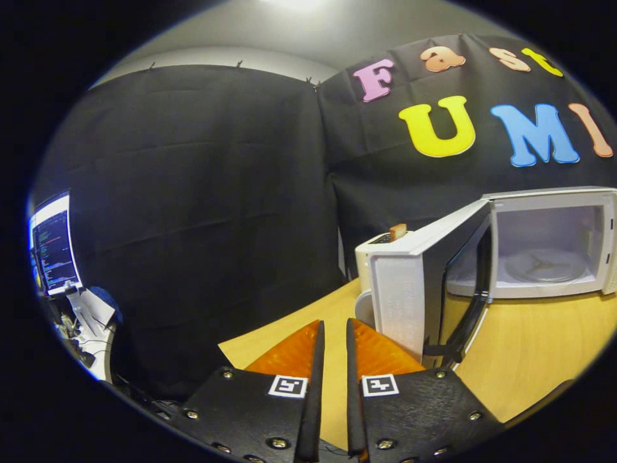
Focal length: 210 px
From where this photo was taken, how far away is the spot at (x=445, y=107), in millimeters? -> 583 millimeters.
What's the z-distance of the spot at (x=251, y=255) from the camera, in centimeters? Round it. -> 84 centimeters.
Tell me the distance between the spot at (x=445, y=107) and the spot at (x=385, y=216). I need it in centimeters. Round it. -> 65 centimeters.
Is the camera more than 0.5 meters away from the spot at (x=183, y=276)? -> Yes.
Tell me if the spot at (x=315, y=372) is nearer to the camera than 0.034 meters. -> No.
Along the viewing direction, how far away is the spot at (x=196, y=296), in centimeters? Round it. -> 69 centimeters.
